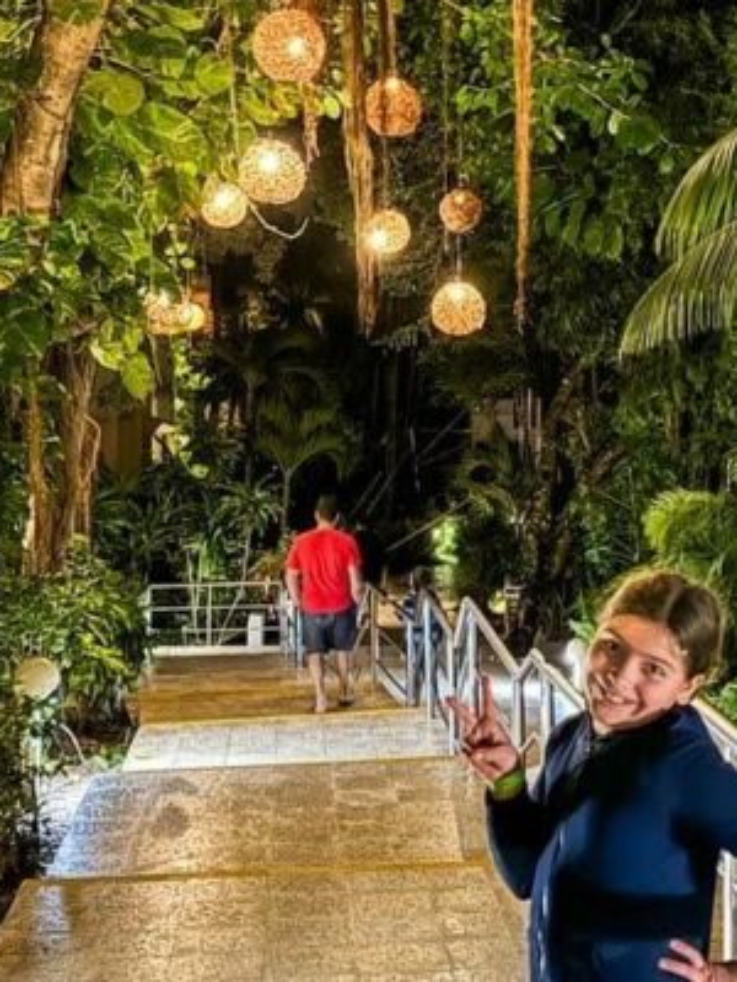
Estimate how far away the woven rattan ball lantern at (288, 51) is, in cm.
602.3
